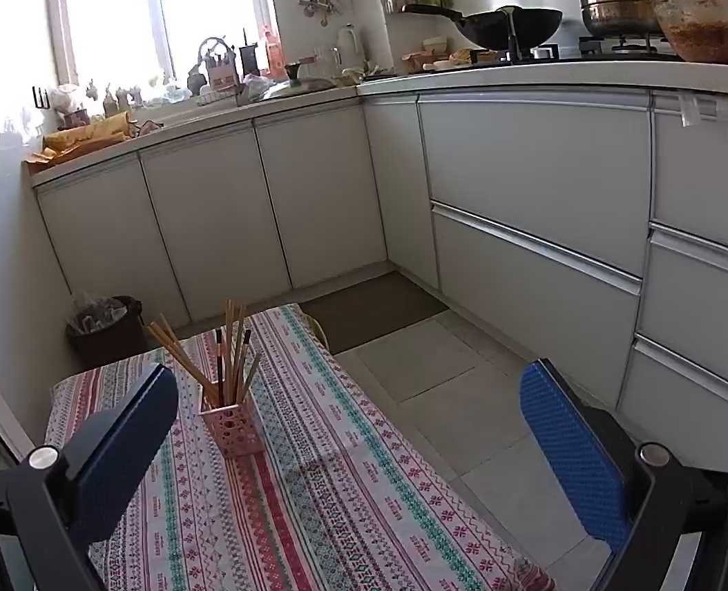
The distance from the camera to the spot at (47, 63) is 1244 mm.
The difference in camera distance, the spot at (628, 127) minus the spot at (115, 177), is -608 mm.
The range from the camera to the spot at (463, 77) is 834 mm.
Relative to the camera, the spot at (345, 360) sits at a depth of 1274 mm.
